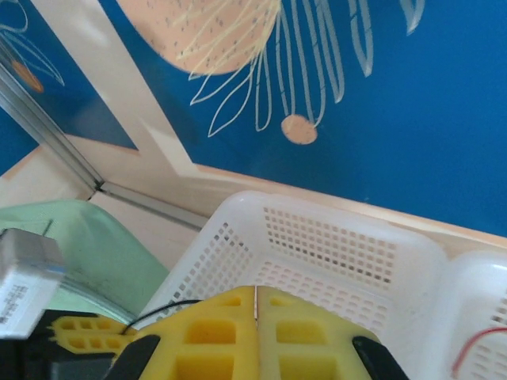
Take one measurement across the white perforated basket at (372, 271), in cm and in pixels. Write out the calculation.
Physical span ~ 25.5 cm
Opposite edges: (191, 247), (432, 308)
Span in the image = sqrt((432 - 191)**2 + (308 - 247)**2) = 249 px
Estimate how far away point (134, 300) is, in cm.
33.9
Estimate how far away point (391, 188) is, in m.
0.286
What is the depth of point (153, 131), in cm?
44.3
